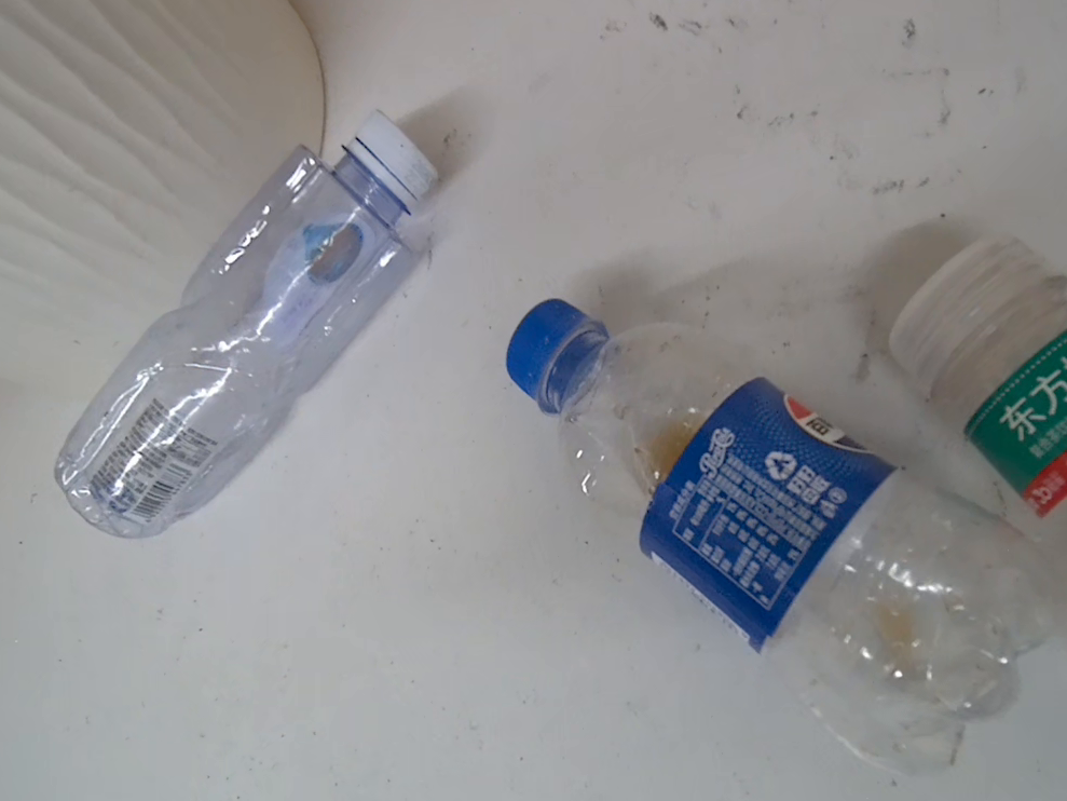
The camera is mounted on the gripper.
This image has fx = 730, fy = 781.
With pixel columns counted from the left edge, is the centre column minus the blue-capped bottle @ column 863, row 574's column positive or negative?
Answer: Negative
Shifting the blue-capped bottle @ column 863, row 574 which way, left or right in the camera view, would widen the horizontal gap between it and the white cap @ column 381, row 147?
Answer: Right
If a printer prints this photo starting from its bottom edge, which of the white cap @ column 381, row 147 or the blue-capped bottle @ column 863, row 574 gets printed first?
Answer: The blue-capped bottle
